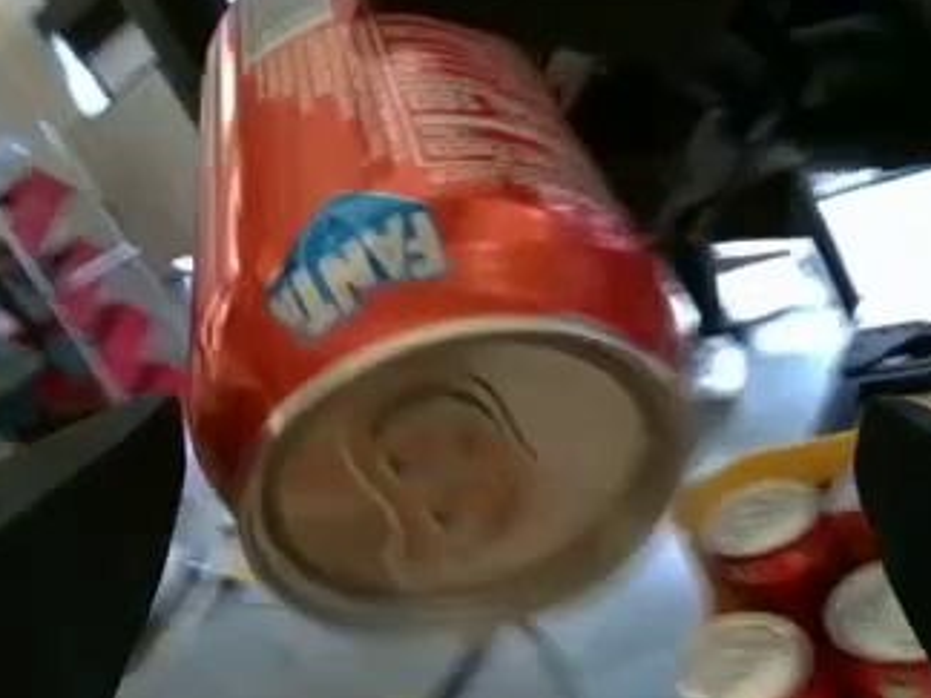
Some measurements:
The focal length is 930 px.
To aim the arm at the held can @ column 415, row 285, jog it 0.009 meters to the left and 0.020 meters up.
The distance between the lens and the held can @ column 415, row 285 is 0.102 meters.
